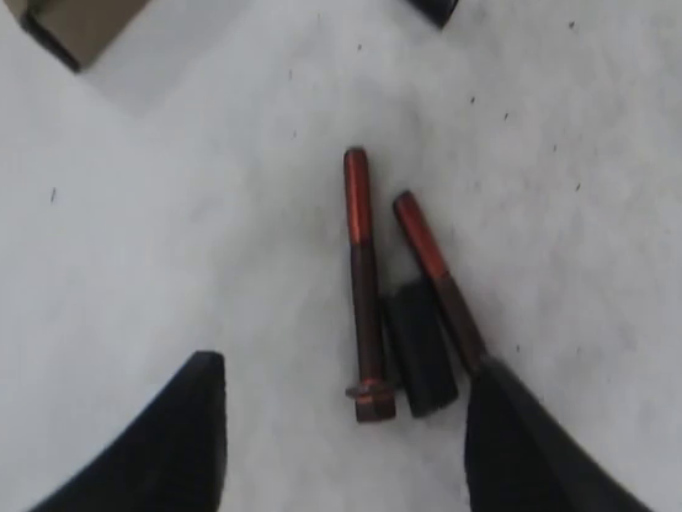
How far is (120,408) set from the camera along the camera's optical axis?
22.7 centimetres

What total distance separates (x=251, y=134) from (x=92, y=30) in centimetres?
6.8

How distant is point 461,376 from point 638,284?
0.076 meters

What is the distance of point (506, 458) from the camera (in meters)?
0.098

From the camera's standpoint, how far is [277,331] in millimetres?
231

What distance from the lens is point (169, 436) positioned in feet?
0.292

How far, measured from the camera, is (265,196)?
0.234m

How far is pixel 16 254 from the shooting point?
0.763ft

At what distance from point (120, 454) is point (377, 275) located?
0.144m

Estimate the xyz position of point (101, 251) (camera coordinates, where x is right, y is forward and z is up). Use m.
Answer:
(-0.091, 0.233, 0.002)

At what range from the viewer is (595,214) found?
23.1cm

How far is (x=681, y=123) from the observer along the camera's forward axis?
230mm

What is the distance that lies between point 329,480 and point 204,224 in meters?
0.105

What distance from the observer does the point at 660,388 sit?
0.227 metres

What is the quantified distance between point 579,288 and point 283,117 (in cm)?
13.0

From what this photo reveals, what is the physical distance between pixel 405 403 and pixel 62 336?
12.9 cm

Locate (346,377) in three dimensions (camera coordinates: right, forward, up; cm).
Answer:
(0.2, 22.7, -4.5)

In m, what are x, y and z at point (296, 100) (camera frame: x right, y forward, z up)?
(-0.018, 0.236, 0.061)
